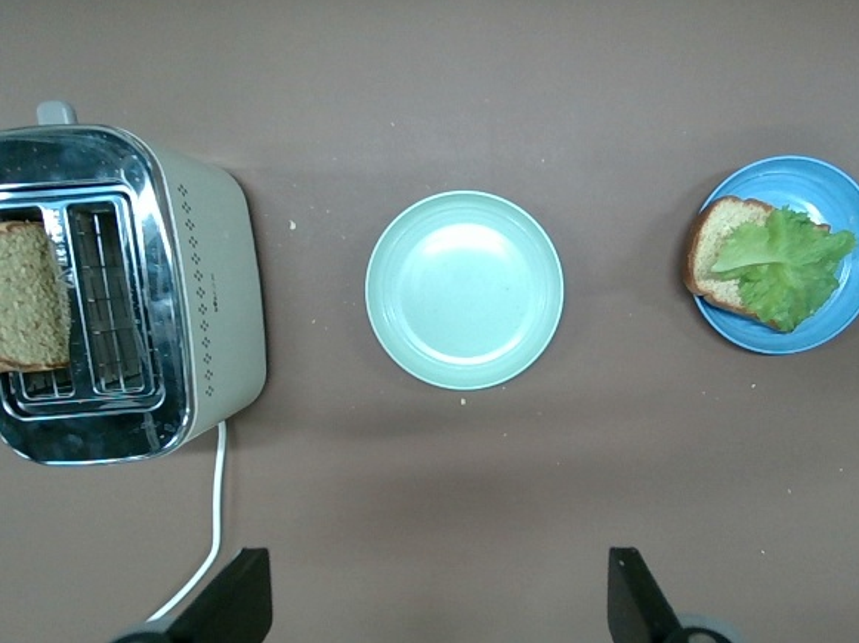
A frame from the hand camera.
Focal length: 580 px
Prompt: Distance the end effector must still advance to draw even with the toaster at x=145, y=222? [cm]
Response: 25.3

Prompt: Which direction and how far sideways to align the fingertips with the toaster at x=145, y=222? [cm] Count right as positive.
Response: -22.7

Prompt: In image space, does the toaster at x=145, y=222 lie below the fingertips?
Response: no

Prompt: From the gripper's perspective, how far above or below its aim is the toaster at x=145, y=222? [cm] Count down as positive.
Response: -12.7

